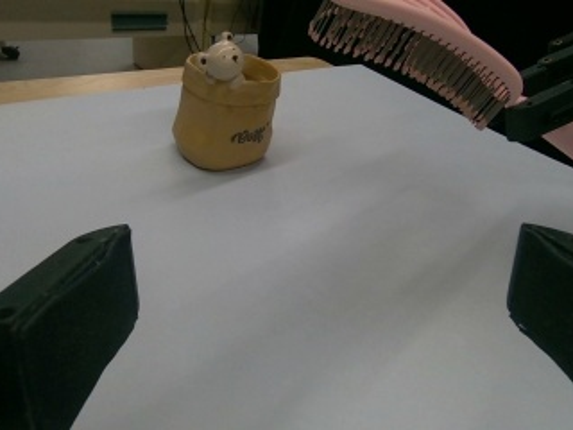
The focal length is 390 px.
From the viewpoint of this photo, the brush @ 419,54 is 18.8 cm away.
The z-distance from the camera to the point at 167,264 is 23.8 cm.
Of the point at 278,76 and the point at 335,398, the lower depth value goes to the point at 335,398.
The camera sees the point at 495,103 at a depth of 20.7 cm.
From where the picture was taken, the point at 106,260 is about 7.6 cm away.
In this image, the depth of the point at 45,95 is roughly 40.3 cm.
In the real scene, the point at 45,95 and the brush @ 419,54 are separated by 38.7 cm, point to point.
